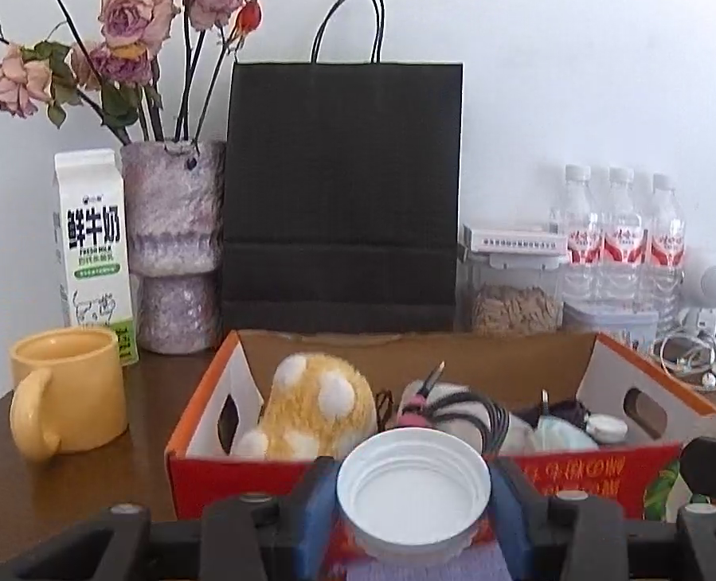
Seen from the camera, the spot at pixel <633, 284> lies at a depth of 27.9 inches.
Between the spot at pixel <621, 396> and the spot at pixel <663, 101>, the greater distance from the camera belongs to the spot at pixel <663, 101>.
Seen from the camera, the spot at pixel <103, 334> lies at a depth of 18.9 inches.
The z-distance from the camera to the spot at pixel <292, 212> is 25.2 inches.
The camera's distance to the spot at pixel <332, 244> comes out to 25.3 inches.
The distance between the lens and the spot at pixel <148, 154> is 23.9 inches.
The estimated distance from the spot at pixel <292, 212> to the spot at pixel <633, 284> is 17.1 inches.
